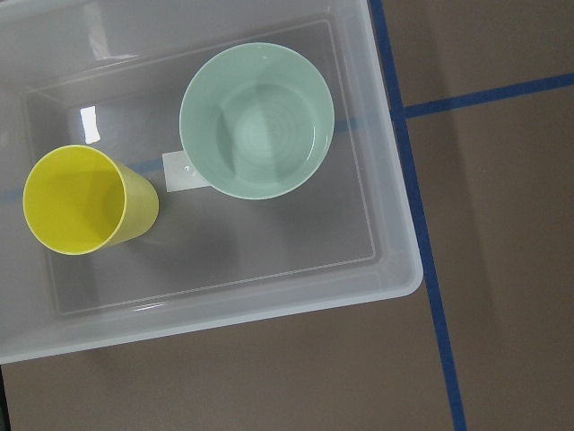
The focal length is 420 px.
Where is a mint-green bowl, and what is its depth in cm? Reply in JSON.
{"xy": [257, 121], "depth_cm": 36.2}
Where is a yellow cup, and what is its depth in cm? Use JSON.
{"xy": [76, 199], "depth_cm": 33.6}
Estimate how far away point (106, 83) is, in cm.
38.0
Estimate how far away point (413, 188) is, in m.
0.350
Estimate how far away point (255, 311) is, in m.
0.268
